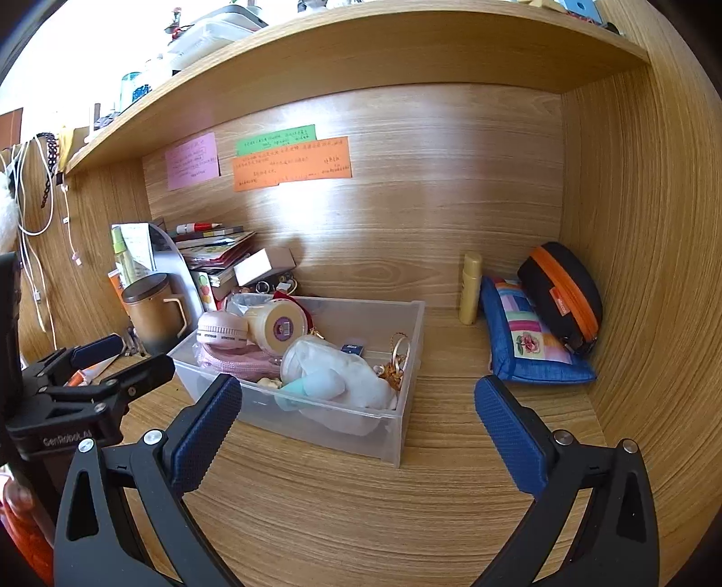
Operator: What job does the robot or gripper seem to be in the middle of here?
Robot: Possibly tidying a desk nook
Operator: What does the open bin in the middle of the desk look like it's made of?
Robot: It looks like it's made of clear, slightly frosted plastic.
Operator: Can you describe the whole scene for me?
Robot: A wood-grain desk nook holds an open bin full of odds and ends, with a mug, books and papers to its left and a blue patterned pouch with a black and orange case to its right. Colourful handwritten notes are stuck to the back panel, and white cables hang on the left side. Dark gripper jaws with blue pads reach in from the bottom of the view.
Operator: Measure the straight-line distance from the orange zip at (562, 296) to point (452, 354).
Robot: Approximately 157 mm.
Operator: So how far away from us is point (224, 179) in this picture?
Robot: Approximately 418 mm.
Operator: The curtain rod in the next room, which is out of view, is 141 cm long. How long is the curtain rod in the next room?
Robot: The curtain rod in the next room is 141 cm long.
